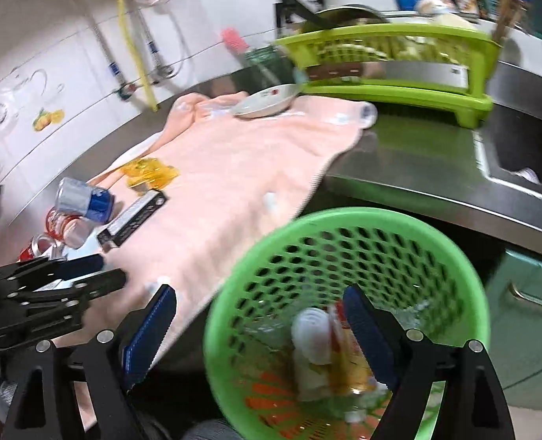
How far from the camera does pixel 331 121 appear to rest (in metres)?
0.384

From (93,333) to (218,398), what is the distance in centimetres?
15.7

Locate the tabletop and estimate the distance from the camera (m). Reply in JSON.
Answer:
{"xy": [415, 151], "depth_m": 0.290}

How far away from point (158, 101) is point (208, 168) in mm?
457

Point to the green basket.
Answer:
(467, 269)

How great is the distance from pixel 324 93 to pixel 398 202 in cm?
29.4

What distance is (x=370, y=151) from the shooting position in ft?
1.039

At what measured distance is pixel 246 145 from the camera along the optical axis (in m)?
0.410

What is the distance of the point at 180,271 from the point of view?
244 mm

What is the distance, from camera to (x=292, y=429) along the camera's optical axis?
16.6 cm

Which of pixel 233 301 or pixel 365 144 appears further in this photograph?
pixel 365 144

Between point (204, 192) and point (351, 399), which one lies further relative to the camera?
point (204, 192)

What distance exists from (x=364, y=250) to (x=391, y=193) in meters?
0.083

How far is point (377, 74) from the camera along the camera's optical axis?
33.6 cm

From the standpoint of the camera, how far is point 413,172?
259 mm

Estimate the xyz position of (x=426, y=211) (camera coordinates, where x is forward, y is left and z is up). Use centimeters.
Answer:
(23.8, -18.0, 1.0)

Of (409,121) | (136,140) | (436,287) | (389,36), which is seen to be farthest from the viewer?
(136,140)

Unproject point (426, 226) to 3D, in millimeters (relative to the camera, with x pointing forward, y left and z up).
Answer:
(227, -171, -7)

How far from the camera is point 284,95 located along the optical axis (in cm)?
58.1
